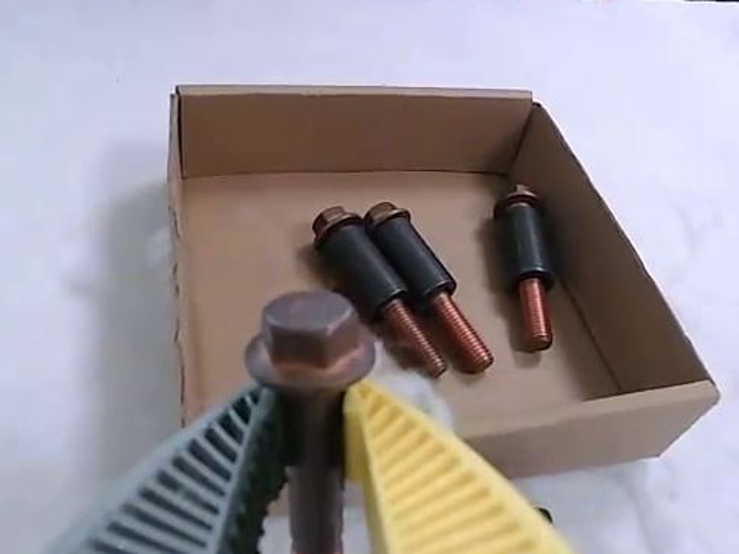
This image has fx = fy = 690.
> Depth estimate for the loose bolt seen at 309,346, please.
11.3 cm
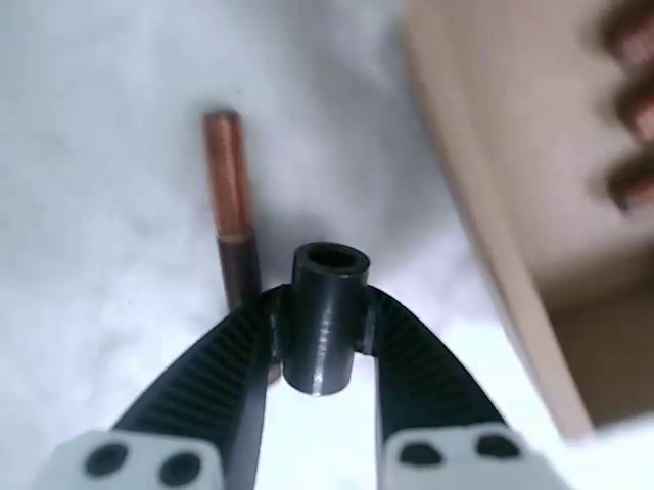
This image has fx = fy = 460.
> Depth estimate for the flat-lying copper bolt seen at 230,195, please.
11.2 cm
